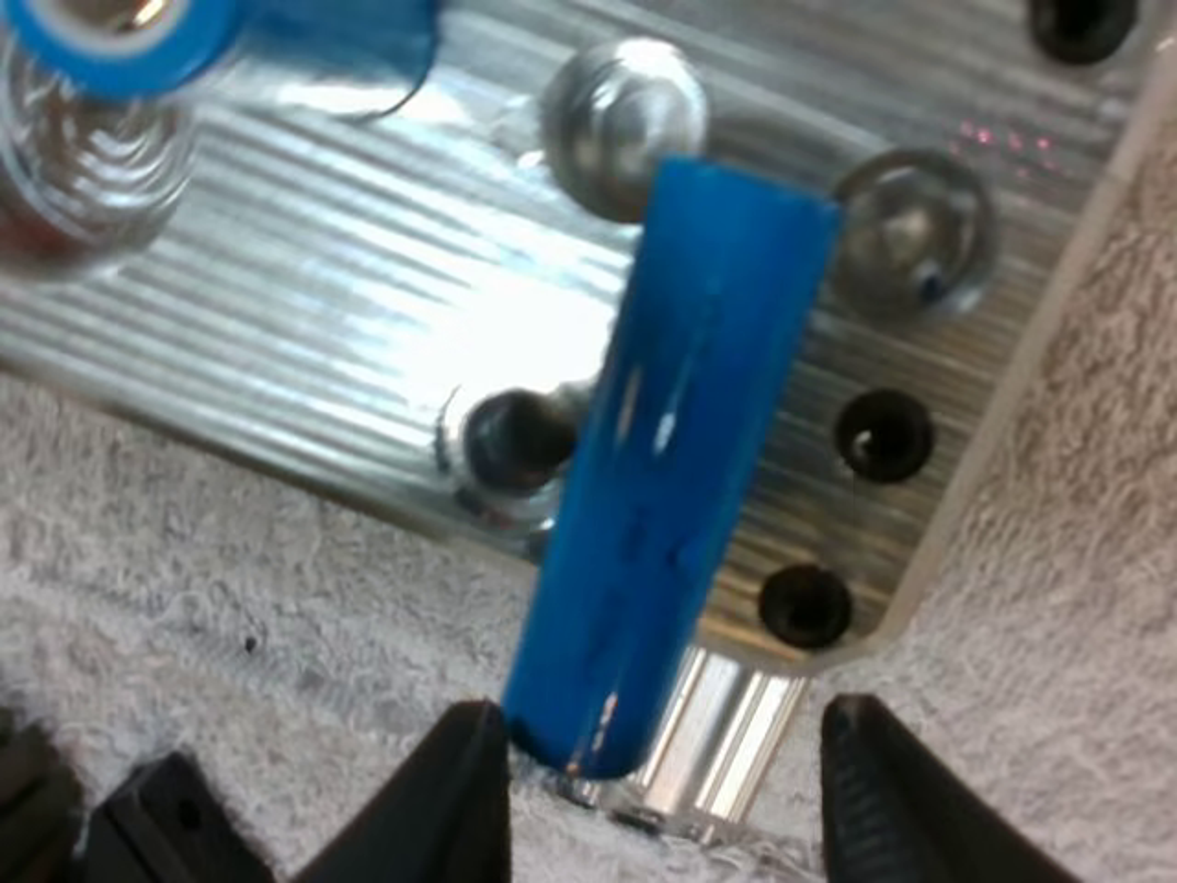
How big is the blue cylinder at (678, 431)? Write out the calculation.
Physical size ~ 6.5 cm
Endpoints: (575, 775), (755, 178)
Size in pixels = sqrt((755 - 575)**2 + (775 - 178)**2) = 624 px
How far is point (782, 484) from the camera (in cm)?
12.5
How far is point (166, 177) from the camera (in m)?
0.125
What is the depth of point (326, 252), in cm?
12.4
